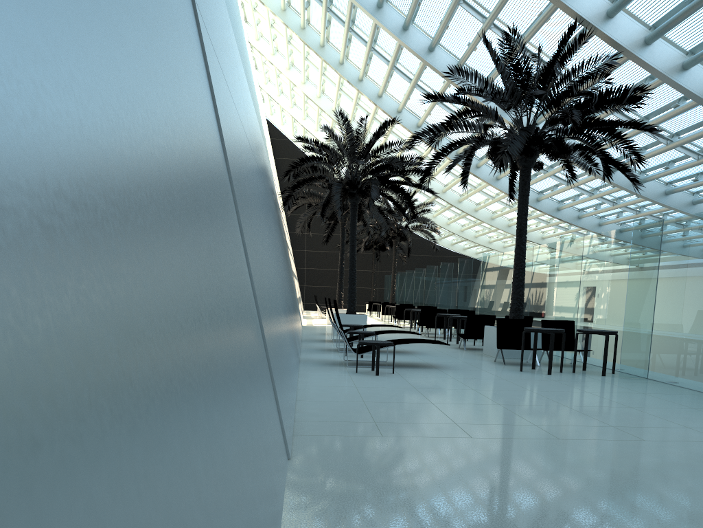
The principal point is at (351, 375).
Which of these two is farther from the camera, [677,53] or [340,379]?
[677,53]

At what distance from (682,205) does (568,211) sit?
619 cm

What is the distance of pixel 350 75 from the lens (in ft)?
76.7

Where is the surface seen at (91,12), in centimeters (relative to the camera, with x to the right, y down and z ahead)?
(-62, -87, 143)

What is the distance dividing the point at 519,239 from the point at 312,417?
8811 mm

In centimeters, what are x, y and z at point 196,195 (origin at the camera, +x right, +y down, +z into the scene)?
(-65, -75, 251)

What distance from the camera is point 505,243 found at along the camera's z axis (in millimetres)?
36990

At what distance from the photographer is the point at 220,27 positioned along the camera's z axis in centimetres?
645

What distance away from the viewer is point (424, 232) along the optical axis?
1251 inches

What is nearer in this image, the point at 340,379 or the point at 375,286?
the point at 340,379

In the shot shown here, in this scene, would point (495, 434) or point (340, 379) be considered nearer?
point (495, 434)

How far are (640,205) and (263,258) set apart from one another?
20.3 metres

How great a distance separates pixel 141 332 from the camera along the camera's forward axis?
1.32 metres

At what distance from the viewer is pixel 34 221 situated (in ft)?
2.90

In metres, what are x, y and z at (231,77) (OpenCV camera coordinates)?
(-1.37, -3.40, 6.83)

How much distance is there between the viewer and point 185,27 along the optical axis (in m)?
3.32

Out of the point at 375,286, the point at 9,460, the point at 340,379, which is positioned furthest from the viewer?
the point at 375,286

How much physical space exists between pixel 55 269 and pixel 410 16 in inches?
738

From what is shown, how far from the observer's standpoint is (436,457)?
4.73m

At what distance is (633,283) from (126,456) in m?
10.4

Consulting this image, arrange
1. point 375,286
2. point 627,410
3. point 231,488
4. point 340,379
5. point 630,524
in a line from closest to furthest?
point 231,488 → point 630,524 → point 627,410 → point 340,379 → point 375,286

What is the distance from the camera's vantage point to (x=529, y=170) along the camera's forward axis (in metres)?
12.9

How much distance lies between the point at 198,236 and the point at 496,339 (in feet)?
33.9
